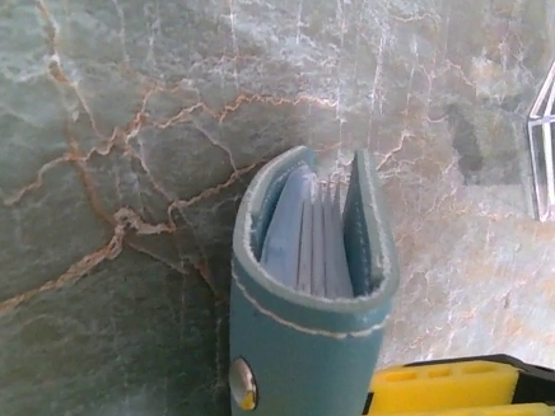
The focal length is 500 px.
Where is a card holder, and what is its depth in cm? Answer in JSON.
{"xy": [306, 347], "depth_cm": 5.2}
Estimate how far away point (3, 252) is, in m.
0.079
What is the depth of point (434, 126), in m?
0.180
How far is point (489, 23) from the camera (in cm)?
19.2
